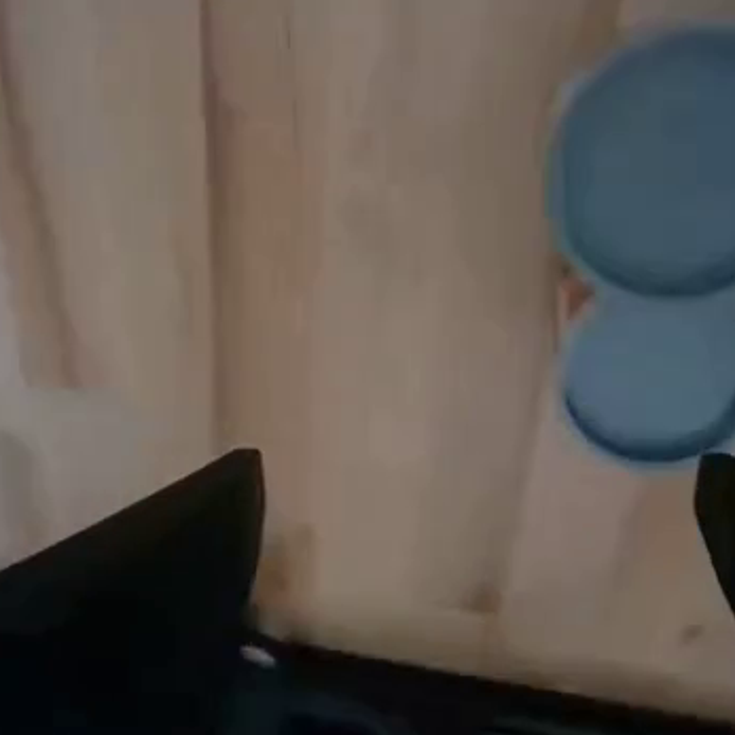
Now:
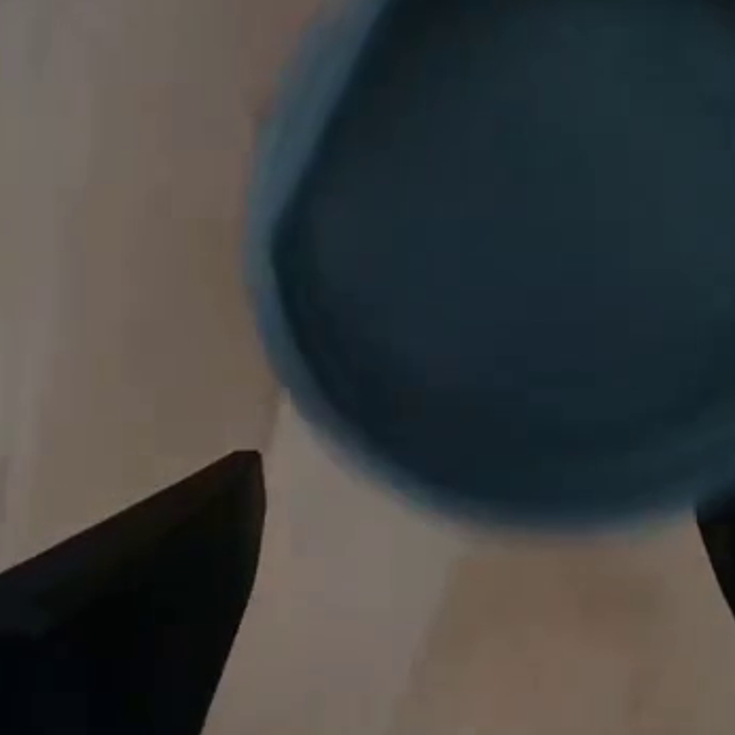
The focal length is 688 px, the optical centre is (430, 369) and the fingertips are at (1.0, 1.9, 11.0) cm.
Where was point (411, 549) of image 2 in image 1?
[609, 495]
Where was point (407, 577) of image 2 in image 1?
[613, 510]
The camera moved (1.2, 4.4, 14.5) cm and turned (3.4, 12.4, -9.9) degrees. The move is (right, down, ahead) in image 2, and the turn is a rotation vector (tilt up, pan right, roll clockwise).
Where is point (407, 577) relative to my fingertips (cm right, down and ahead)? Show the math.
Same point in image 1: (613, 510)
Lens distortion: too large to triangulate
Depth ≈ 16.1 cm
Right of the camera = (x - centre x) * depth / focal length = (407 - 430) * 16.1 / 688 = -0.5 cm
Down from the camera = (y - centre y) * depth / focal length = (577 - 369) * 16.1 / 688 = 4.9 cm
From the fingertips = (right, down, depth) - fingertips = (-0.5, 4.9, 16.1) - (1.0, 1.9, 11.0) = (-1.5, 3.0, 5.1) cm
Between the fingers? no
